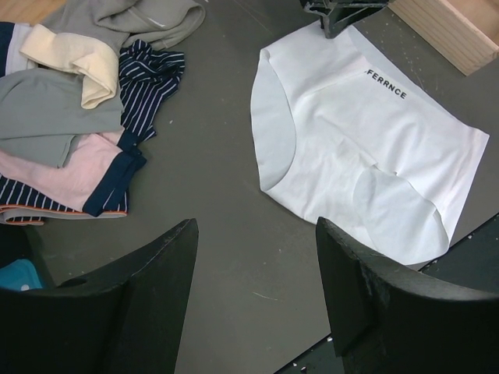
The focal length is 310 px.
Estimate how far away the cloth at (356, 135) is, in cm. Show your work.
True span ≈ 28.3 cm
Edges: (253, 89), (469, 187)
Span in the image = √((469 - 253)² + (187 - 89)²) = 237 px
Distance from the camera = focal length · true span / span in the image = 310 · 28.3 / 237 = 37.0 cm
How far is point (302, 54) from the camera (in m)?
0.366
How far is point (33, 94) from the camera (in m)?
0.292
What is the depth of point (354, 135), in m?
0.355
